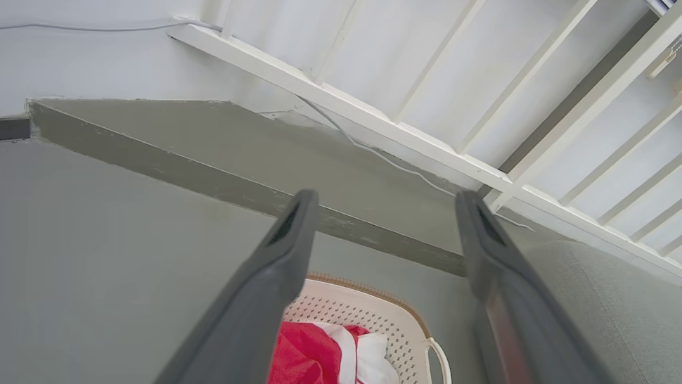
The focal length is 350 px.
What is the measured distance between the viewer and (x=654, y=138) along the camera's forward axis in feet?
2.768

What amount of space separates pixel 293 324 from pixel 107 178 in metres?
0.429

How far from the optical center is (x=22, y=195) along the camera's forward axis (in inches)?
21.88

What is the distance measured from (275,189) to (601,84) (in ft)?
2.529

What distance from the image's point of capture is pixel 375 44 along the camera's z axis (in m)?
0.894

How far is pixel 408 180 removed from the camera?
99.2cm

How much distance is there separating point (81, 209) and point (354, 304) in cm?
46.9

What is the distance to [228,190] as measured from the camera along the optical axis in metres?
0.707

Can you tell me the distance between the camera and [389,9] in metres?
0.837

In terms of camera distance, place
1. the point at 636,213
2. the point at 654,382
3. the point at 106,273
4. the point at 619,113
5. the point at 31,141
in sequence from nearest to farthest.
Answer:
1. the point at 654,382
2. the point at 106,273
3. the point at 31,141
4. the point at 619,113
5. the point at 636,213

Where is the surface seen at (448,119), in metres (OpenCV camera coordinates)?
(0.339, -0.228, 1.035)

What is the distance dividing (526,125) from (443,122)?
0.272 metres

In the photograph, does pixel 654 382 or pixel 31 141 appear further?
pixel 31 141

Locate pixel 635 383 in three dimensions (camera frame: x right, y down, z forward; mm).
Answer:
(395, 260, 413)

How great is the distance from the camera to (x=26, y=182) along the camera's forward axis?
1.876 ft

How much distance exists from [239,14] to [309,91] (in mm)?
195

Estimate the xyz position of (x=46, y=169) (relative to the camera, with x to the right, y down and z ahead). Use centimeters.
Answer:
(-49.5, -3.8, 60.2)

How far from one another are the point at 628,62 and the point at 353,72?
66.0cm

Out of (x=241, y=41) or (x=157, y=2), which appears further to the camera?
(x=241, y=41)

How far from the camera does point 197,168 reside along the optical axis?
675mm

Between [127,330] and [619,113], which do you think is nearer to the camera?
[127,330]

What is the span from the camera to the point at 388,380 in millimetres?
547

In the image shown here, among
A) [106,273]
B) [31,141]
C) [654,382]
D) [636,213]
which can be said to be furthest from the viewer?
[636,213]
